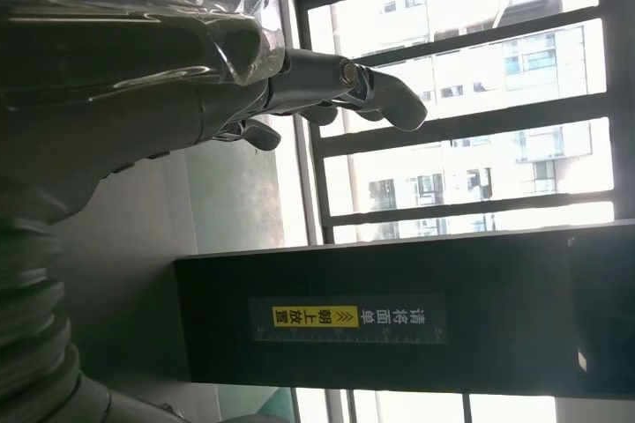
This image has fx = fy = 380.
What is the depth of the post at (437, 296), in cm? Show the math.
True span ≈ 13.0 cm
Opposite edges: (437, 239), (437, 390)
Span in pixels = 390 - 239 = 151 px
Distance from the camera = focal length × true span / span in pixels = 380 × 13.0 / 151 = 32.7 cm
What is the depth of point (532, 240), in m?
0.289
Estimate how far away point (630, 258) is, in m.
0.269
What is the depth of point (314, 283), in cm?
35.2
